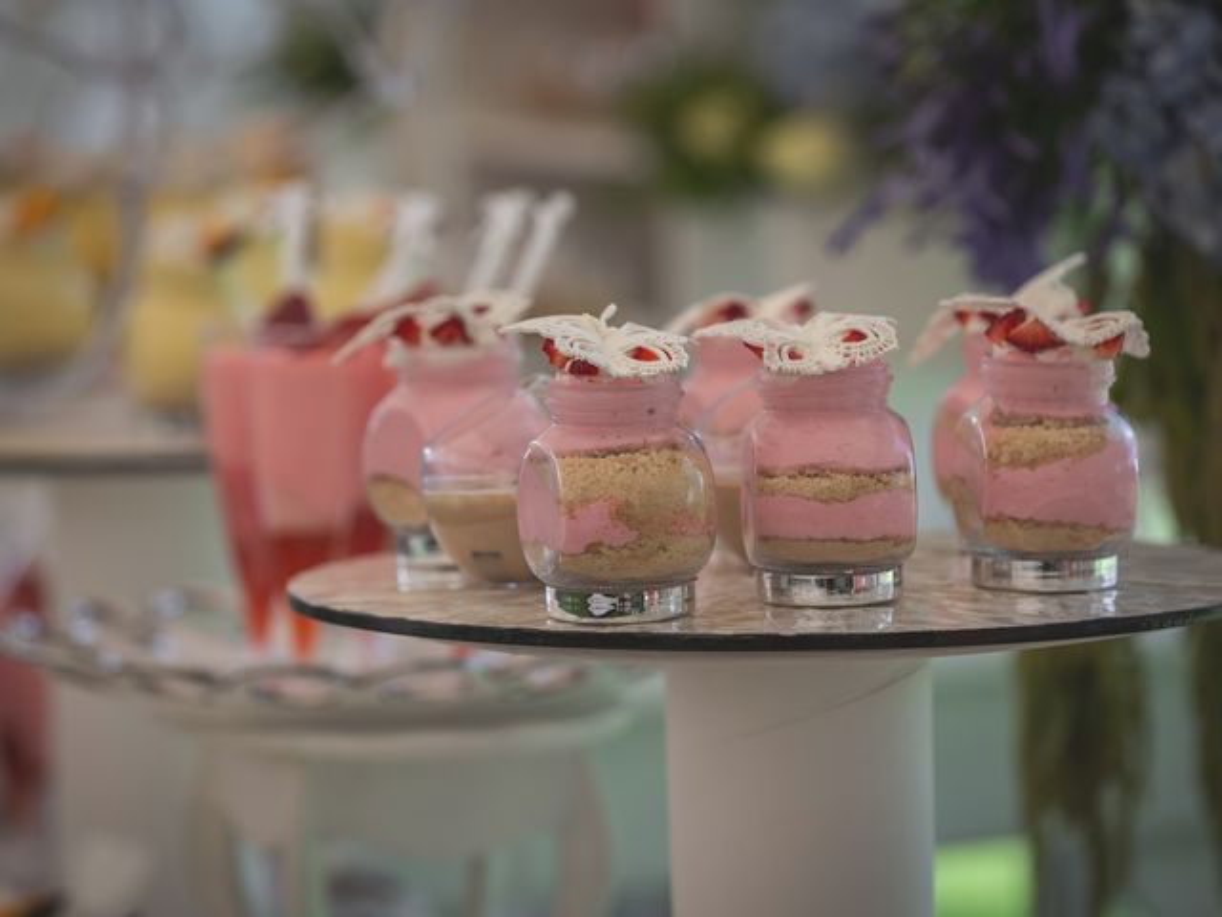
| the tall glass of pink drink at pixel (x=289, y=467) estimated length (millimetres) | 125 |
| the glass dessert jar at pixel (x=613, y=474) actual length (millimetres) | 94 |
| estimated width of the pink mousse dessert at pixel (x=1053, y=453) (millimetres) | 54 |
| est. length of the pink mousse dessert at pixel (x=1053, y=453) (millimetres) | 85 |
| the tall glass of pink drink at pixel (x=289, y=467) grip opening (millimetres) | 60 |
| width of the glass dessert jar at pixel (x=613, y=474) (millimetres) | 58 |
| the pink mousse dessert at pixel (x=1053, y=453) vs the tall glass of pink drink at pixel (x=289, y=467) farther | tall glass of pink drink |
